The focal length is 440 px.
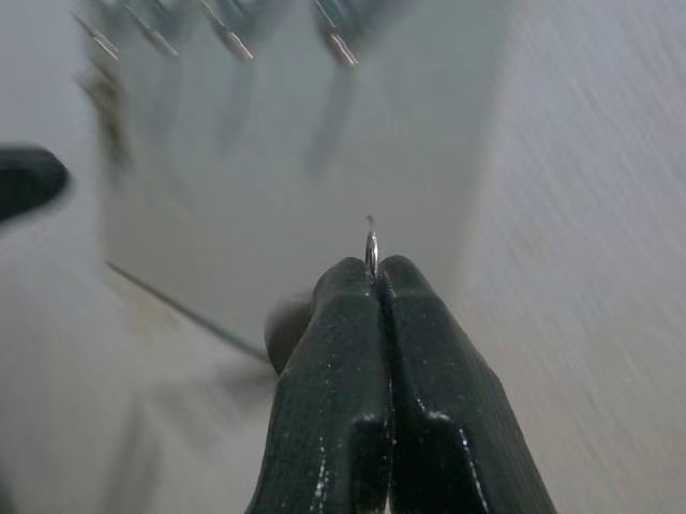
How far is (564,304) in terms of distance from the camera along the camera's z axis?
145mm

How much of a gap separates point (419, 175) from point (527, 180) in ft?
0.126

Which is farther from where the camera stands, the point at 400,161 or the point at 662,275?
the point at 400,161

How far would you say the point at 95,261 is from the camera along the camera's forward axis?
360 millimetres

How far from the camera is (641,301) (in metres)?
0.131

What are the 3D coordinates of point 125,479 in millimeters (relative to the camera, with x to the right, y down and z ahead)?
(-220, 230, 437)

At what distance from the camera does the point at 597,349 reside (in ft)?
0.465

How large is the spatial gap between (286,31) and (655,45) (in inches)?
5.25

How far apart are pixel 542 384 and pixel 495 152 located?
0.276 feet

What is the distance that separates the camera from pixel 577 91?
5.05 inches

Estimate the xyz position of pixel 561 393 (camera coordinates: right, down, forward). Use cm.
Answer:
(7.7, 5.0, 15.2)

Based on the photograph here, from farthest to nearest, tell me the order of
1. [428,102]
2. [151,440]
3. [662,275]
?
[151,440] > [428,102] > [662,275]

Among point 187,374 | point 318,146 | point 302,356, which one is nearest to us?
point 302,356

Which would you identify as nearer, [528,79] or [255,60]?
[528,79]

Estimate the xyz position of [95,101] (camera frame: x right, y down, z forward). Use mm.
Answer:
(-170, -104, 297)

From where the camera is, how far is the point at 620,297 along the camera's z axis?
0.134m

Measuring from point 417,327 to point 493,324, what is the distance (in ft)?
0.342

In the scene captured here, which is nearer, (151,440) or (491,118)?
(491,118)

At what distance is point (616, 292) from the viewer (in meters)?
0.135

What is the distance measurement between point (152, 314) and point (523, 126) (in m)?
0.280

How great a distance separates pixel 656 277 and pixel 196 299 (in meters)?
0.239

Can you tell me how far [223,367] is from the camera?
0.276 meters

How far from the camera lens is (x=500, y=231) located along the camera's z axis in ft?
0.496
